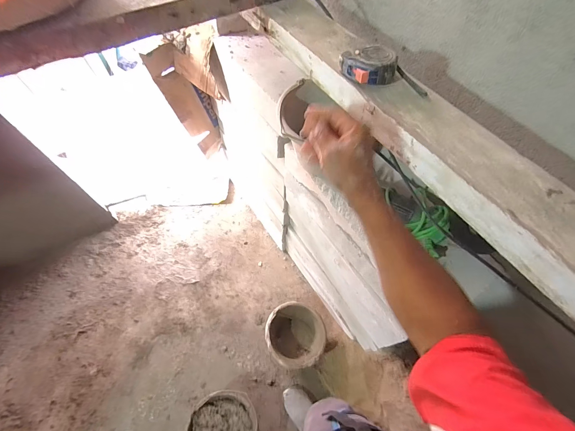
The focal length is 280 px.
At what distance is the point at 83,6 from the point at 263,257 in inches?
47.01

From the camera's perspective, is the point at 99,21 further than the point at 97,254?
No

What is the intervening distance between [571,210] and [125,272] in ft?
5.337

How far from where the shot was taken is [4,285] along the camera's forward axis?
1.489 metres

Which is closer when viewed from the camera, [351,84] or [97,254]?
[351,84]

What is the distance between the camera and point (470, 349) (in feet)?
0.955

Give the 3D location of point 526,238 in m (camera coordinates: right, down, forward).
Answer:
(0.259, 0.025, 0.306)

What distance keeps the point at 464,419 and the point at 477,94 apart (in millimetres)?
529

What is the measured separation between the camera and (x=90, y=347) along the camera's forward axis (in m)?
1.263

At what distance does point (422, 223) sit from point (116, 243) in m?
1.516

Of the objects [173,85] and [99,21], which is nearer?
[99,21]

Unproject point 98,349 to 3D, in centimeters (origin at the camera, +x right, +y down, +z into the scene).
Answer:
(-84.5, 60.1, 126.1)

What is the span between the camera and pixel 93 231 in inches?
62.95

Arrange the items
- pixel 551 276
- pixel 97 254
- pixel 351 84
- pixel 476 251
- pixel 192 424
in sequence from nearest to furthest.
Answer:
pixel 551 276 < pixel 351 84 < pixel 476 251 < pixel 192 424 < pixel 97 254

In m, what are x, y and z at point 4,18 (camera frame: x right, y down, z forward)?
(-0.373, -0.261, 0.373)

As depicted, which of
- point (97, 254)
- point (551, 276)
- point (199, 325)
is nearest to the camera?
point (551, 276)

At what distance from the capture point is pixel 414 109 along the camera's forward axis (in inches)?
15.90

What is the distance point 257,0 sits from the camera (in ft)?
1.791

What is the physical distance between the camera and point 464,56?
51.4 cm

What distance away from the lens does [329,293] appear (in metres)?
1.198

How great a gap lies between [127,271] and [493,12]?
1630mm

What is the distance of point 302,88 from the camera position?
28.61 inches

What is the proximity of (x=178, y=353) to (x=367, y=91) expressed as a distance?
129.1 cm
